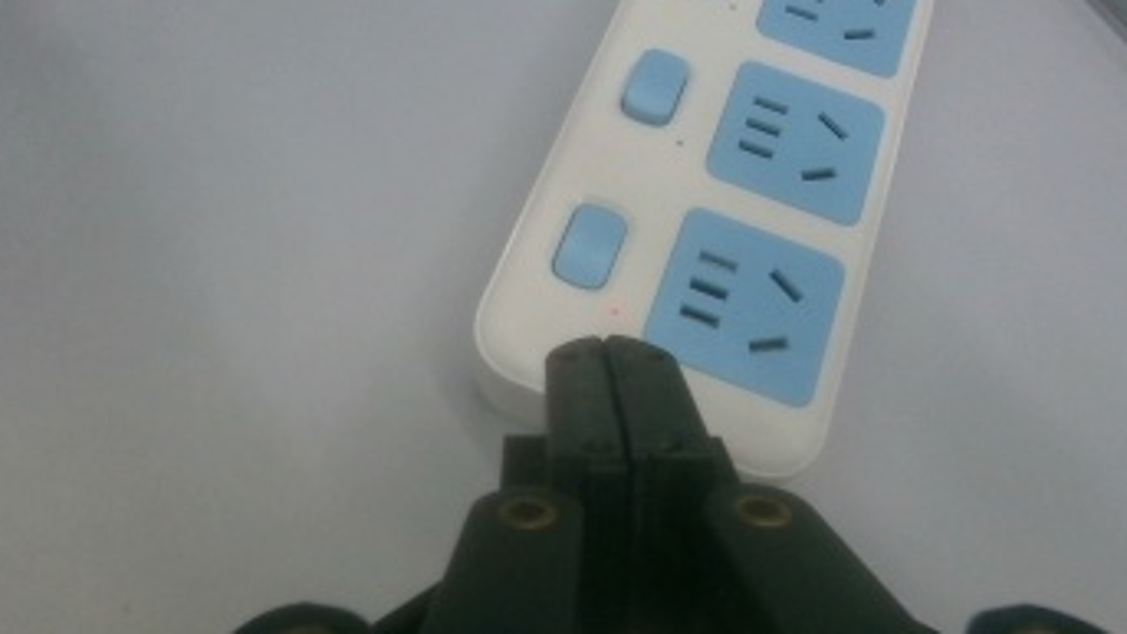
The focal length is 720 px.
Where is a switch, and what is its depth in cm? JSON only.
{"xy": [589, 248], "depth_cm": 14.4}
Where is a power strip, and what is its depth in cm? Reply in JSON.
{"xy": [701, 185], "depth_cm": 15.1}
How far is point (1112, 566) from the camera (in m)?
0.160
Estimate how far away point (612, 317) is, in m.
0.140
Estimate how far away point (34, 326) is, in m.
0.161
